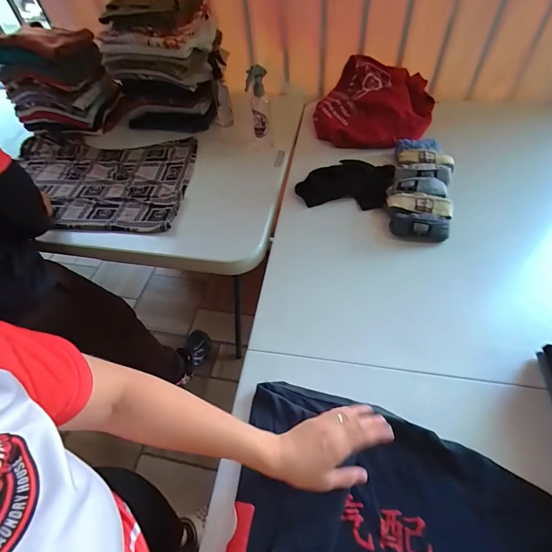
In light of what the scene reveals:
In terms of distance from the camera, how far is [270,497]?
0.432 metres

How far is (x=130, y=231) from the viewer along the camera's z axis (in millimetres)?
759

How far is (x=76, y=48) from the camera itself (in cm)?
88.3

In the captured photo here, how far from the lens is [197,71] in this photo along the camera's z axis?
90.7 centimetres

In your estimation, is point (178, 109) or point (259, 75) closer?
point (259, 75)

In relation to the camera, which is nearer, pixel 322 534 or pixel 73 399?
pixel 73 399

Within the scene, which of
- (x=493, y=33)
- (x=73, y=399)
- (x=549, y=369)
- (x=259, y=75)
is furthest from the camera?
(x=493, y=33)

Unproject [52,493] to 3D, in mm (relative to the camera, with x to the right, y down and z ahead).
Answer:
(-124, 120, 182)

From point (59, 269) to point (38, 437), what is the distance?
0.706 meters

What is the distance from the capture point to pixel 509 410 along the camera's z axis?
491 mm

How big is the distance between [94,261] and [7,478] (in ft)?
4.883

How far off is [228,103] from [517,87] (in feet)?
2.978

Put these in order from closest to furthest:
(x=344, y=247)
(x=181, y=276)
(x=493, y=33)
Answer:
(x=344, y=247) → (x=493, y=33) → (x=181, y=276)

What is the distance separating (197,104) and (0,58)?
56.8cm

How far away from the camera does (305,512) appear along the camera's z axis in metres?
0.422

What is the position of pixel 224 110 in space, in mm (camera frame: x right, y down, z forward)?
(-159, -507, 1012)

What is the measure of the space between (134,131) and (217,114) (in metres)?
0.277

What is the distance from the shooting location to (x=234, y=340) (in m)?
1.386

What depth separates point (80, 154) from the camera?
97.9 cm

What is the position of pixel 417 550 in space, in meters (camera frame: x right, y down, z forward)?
(0.168, 0.325, 0.391)

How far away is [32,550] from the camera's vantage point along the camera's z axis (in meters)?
0.165

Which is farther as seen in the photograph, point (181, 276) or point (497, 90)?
point (181, 276)

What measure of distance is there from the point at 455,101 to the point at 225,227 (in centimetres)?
90.3
